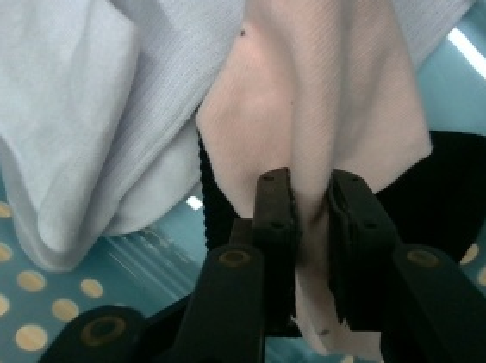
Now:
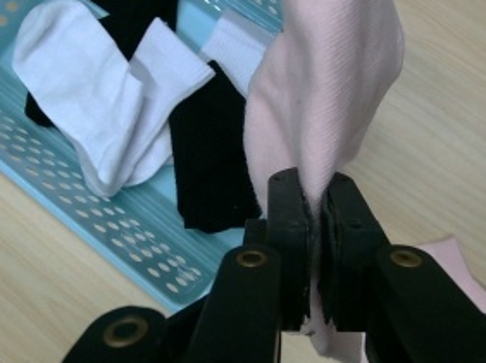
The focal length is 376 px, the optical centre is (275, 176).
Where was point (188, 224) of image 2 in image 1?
hidden
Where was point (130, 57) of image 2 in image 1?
out of view
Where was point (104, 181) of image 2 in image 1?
[52, 246]
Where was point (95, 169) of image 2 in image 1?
[35, 211]
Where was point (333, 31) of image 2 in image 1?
moved
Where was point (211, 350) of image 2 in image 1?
on the gripper
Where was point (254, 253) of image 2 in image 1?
on the gripper
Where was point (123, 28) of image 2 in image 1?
out of view
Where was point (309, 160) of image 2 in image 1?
moved
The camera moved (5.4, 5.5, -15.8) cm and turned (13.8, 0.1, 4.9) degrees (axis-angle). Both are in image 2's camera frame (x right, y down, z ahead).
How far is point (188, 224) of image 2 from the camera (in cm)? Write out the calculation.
Same point in image 1: hidden, so can't triangulate
Estimated depth ≈ 28.3 cm
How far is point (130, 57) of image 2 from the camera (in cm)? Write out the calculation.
Same point in image 1: out of view, so can't triangulate
Estimated depth ≈ 30.6 cm
